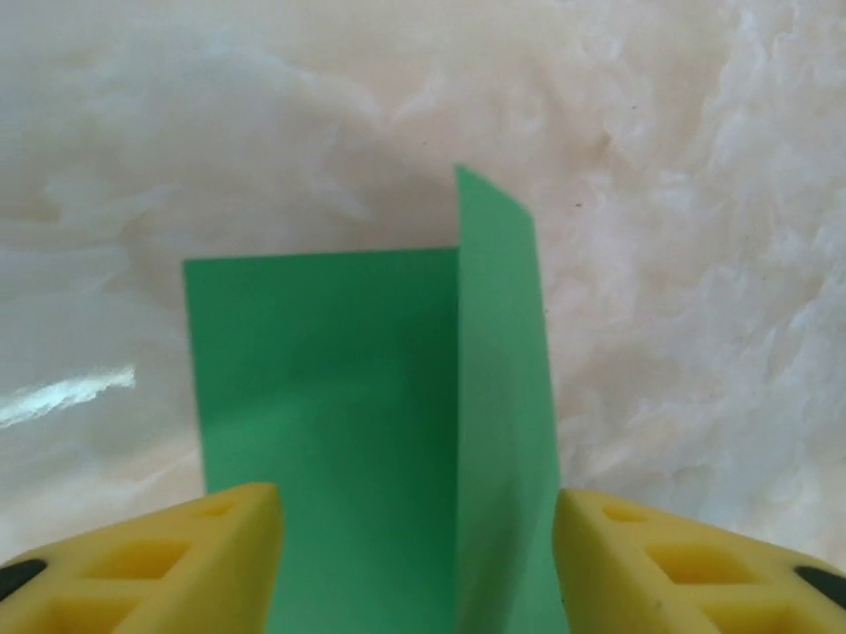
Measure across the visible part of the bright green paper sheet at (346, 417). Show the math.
Actual size ≈ 10.0 cm
Edges: (201, 433), (550, 396)
Apparent size = √((550 - 201)² + (433 - 396)²) = 351 px
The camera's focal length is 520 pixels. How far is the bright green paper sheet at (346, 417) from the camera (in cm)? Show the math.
Depth = focal length × actual size / apparent size = 520 × 10.0 / 351 = 14.8 cm
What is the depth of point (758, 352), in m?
0.20
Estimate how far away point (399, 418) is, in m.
0.14
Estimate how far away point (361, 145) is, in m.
0.14
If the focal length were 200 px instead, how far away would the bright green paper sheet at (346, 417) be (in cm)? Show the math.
Depth = focal length × actual size / apparent size = 200 × 10.0 / 351 = 5.7 cm
